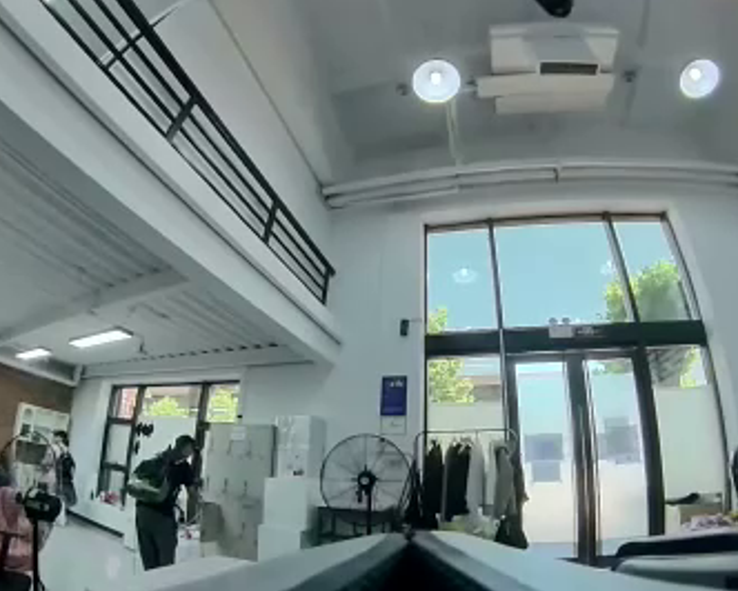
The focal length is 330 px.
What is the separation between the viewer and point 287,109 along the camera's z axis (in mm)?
3933

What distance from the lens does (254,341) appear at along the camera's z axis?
4.216 meters

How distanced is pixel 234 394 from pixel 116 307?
7.122ft

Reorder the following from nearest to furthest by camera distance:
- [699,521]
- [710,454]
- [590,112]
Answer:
1. [699,521]
2. [710,454]
3. [590,112]

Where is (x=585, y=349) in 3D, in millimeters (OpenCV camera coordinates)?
(2515, 545, 3385)

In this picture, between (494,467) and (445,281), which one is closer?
(494,467)

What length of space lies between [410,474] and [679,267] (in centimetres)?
440.2

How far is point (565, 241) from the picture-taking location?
416.7 cm

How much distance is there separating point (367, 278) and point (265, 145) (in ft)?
6.589

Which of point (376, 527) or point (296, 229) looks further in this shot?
point (296, 229)

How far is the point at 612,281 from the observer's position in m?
3.687

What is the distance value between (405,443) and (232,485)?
6.604ft

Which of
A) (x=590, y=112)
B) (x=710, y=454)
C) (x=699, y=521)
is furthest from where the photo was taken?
(x=590, y=112)

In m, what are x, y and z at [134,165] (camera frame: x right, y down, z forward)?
(-1.331, -0.790, 1.762)

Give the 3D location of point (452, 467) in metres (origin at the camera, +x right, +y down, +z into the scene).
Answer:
(0.769, 1.601, 2.774)

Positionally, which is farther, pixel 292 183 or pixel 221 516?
pixel 292 183

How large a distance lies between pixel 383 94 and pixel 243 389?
440.2cm

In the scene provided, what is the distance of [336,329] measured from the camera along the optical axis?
13.016ft

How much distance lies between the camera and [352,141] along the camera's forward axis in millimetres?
5159

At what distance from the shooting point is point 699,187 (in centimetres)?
359.1

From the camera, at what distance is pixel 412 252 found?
449.8 centimetres

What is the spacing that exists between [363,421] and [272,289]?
174.0cm

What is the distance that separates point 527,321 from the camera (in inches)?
148.72
